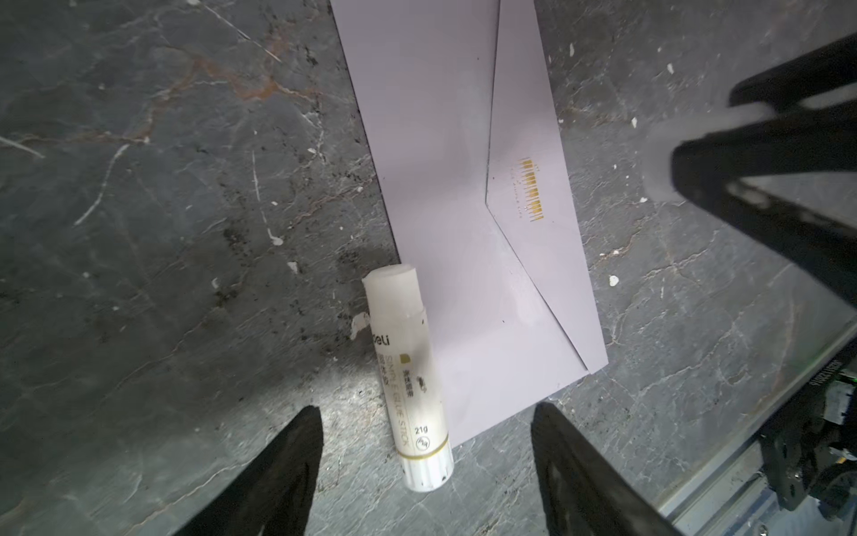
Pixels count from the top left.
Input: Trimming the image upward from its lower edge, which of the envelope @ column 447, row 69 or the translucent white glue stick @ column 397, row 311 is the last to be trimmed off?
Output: the envelope
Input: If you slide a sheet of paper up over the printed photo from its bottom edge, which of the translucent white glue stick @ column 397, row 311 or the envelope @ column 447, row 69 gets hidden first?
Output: the translucent white glue stick
